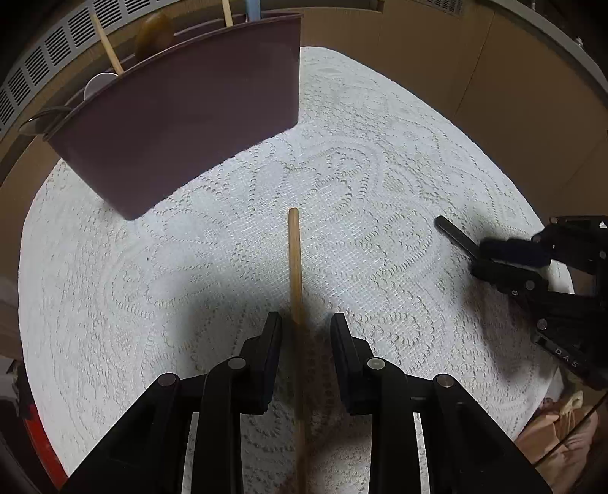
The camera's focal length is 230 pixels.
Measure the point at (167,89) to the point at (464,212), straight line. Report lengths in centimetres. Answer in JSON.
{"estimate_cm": 22.6}
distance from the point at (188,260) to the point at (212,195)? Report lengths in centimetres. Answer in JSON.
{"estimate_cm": 5.2}
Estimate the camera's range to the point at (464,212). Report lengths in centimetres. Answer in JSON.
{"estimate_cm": 15.5}
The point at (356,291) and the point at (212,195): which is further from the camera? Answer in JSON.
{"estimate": "point at (212,195)"}
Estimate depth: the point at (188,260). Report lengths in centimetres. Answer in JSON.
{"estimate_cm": 13.9}
